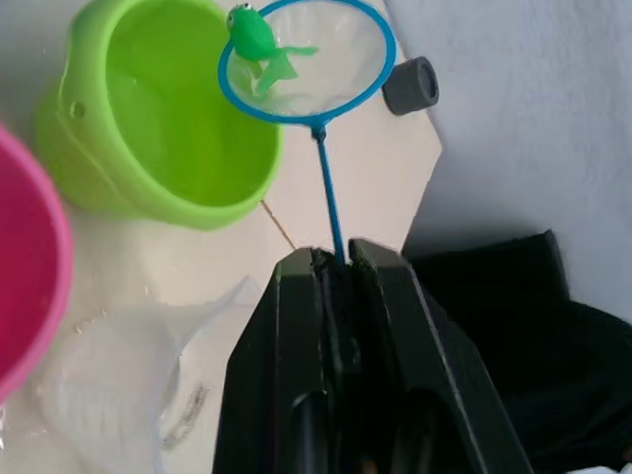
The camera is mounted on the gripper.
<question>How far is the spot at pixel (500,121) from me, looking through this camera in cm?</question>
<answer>71.7</answer>
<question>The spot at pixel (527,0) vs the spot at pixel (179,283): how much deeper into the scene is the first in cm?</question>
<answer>28.6</answer>
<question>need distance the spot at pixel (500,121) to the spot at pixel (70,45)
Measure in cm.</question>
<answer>69.4</answer>
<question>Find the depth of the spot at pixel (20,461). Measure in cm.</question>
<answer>18.4</answer>
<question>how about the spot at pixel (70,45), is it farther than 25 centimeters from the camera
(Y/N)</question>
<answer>N</answer>
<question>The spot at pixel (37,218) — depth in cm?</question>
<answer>15.6</answer>
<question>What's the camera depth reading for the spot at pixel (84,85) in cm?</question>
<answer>16.1</answer>
